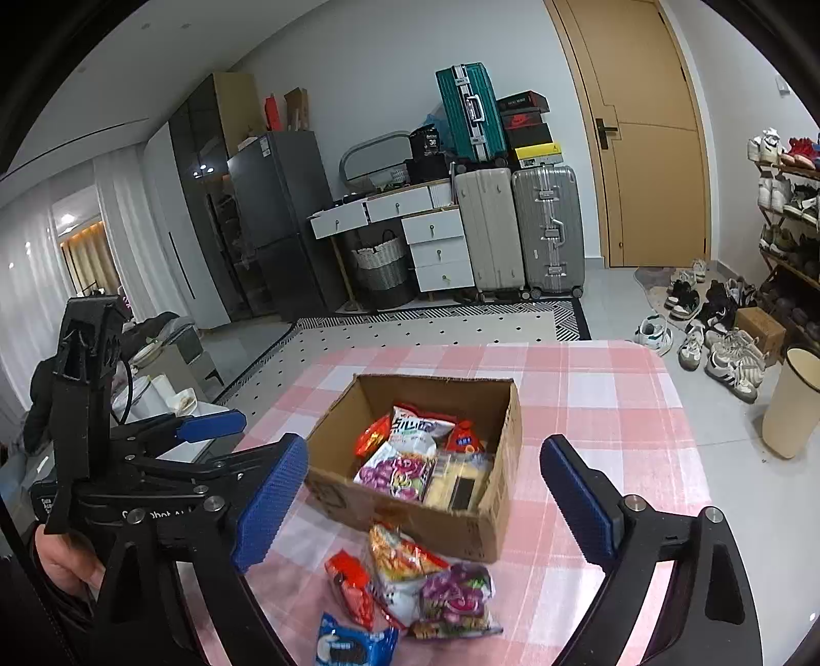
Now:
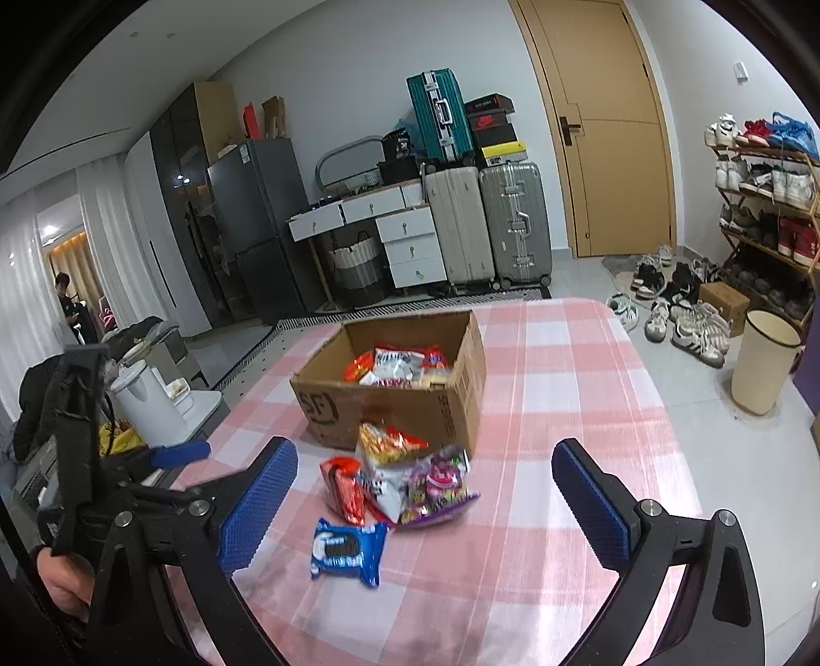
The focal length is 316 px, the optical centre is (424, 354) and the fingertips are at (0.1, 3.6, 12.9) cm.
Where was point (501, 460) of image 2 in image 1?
[530, 565]
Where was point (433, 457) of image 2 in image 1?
[454, 565]
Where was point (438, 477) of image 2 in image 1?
[458, 604]
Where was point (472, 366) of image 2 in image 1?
[509, 462]
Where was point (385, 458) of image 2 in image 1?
[398, 576]
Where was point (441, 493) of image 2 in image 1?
[459, 620]
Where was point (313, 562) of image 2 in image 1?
[318, 661]
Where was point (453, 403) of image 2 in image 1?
[483, 526]
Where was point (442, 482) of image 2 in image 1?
[462, 609]
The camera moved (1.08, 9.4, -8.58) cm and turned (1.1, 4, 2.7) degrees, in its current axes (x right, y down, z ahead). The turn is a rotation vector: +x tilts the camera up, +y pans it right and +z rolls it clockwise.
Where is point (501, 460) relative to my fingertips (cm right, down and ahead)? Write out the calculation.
Match in image 1: (530, 565)
Lens distortion: too large to triangulate
Depth by eye: about 34.9 cm
Right of the camera: about 9.1 cm
Down from the camera: about 12.5 cm
Offset = (right, down, depth) - fingertips = (9.1, 12.5, 34.9) - (0.1, 3.6, 12.9) = (9.0, 8.9, 22.0) cm
Would closing now pinch that exact spot? no
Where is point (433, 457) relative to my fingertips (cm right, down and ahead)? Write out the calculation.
Match in image 1: (454, 565)
Lens distortion: too large to triangulate
Depth by eye: about 31.7 cm
Right of the camera: about 0.9 cm
Down from the camera: about 10.7 cm
Offset = (right, down, depth) - fingertips = (0.9, 10.7, 31.7) - (0.1, 3.6, 12.9) = (0.8, 7.1, 18.8) cm
Would closing now pinch that exact spot? no
